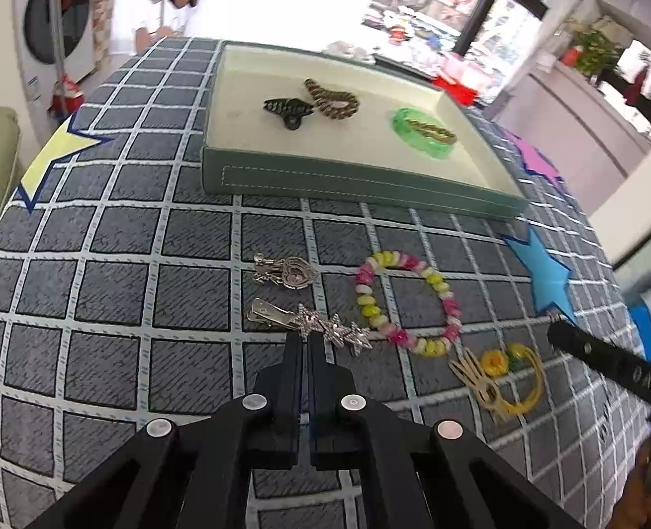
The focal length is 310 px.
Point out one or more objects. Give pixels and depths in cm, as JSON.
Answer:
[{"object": "silver star hair clip", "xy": [310, 320], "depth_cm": 14.9}, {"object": "grid-patterned bench", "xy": [104, 281], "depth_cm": 12.4}, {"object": "green tray", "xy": [352, 181], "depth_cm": 18.8}]

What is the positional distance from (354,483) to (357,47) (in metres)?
1.813

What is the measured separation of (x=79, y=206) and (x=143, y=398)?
122 mm

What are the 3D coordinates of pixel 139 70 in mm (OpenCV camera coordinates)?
(-193, -206, 232)

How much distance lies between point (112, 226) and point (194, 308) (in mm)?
72

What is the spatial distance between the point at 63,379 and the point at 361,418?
0.128 meters

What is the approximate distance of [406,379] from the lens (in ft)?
0.485

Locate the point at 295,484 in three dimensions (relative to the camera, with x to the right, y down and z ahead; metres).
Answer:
(-0.011, 0.093, 0.105)

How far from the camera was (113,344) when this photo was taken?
0.111 m

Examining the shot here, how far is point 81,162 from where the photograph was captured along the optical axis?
15.6 cm

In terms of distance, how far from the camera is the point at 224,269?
0.151m

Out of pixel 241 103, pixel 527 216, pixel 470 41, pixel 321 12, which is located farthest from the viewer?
pixel 470 41

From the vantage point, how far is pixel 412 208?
0.226 meters

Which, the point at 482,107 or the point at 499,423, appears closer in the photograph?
the point at 499,423

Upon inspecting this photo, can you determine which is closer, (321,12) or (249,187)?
(249,187)

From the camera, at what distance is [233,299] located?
5.66 inches

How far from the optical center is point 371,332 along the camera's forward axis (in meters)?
0.157

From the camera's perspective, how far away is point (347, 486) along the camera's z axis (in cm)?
11.0
